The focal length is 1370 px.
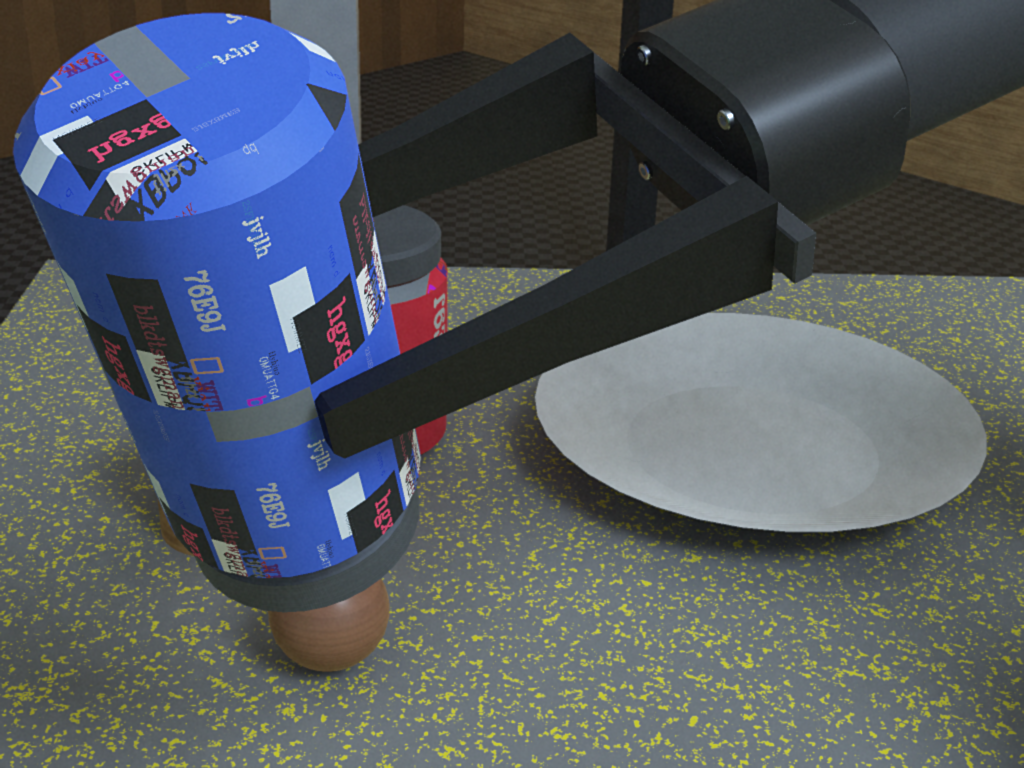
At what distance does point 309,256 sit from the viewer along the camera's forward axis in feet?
0.863

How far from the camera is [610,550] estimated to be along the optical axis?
1.839 ft

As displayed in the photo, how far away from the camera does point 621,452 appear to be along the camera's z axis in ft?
2.027

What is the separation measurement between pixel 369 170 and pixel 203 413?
8.9cm

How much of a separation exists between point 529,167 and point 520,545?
2.793 metres

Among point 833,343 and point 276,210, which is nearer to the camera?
point 276,210

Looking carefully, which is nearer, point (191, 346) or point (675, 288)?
point (191, 346)

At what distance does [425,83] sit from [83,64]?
373.0 cm

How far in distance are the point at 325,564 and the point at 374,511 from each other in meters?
0.017

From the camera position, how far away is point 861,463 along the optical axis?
620mm

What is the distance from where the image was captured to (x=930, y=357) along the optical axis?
0.727 metres

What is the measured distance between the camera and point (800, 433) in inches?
25.29

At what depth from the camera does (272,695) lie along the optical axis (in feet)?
1.564

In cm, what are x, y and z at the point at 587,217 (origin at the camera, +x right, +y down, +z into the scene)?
(16.6, -36.6, 300.8)

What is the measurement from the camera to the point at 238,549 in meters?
0.314

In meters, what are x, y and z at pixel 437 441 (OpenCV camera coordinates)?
(-0.034, 0.026, 0.620)

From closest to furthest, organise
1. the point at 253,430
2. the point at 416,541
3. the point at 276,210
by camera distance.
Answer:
the point at 276,210 < the point at 253,430 < the point at 416,541
